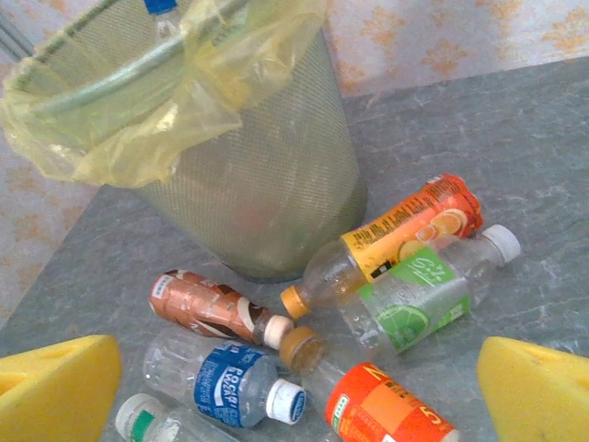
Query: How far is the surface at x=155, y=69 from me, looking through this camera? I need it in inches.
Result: Close to 8.1 inches.
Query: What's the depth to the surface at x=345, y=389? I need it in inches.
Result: It's about 10.5 inches away.
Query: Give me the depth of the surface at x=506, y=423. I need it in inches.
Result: Depth: 3.3 inches.
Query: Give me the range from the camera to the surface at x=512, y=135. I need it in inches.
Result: Roughly 16.3 inches from the viewpoint.
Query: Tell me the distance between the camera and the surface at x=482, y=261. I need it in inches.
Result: It's about 11.5 inches away.
